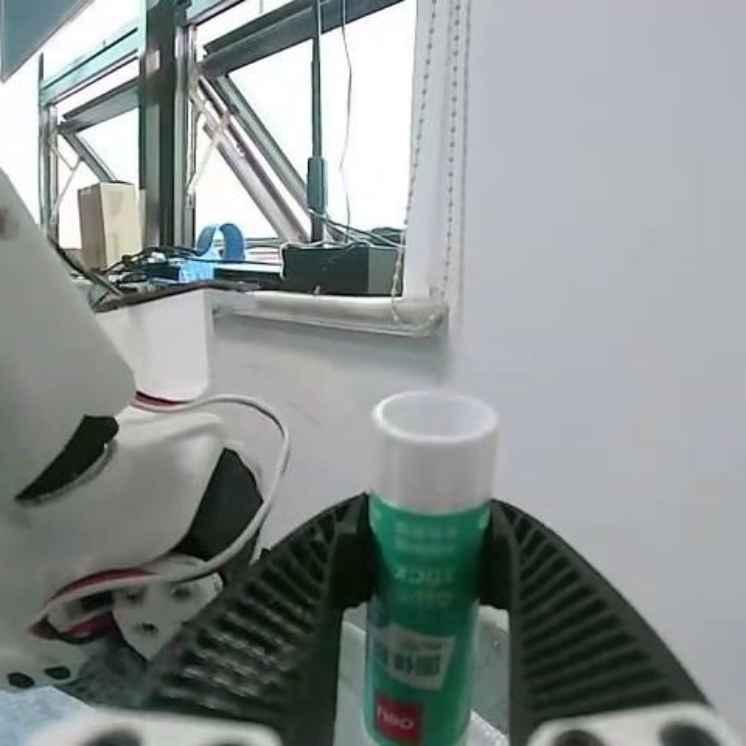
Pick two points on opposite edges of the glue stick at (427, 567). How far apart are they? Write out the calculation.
True size ≈ 1.7 cm
Opposite edges: (378, 566), (479, 570)
Size in the image = √((479 − 378)² + (570 − 566)²) = 101 px
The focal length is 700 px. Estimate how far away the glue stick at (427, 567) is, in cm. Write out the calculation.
Distance from the camera = focal length × true size / size in the image = 700 × 1.7 / 101 = 11.8 cm
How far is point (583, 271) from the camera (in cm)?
48.7
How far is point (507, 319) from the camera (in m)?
0.537
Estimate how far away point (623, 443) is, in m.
0.468
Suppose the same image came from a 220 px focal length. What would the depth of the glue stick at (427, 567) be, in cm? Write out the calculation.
Distance from the camera = focal length × true size / size in the image = 220 × 1.7 / 101 = 3.7 cm
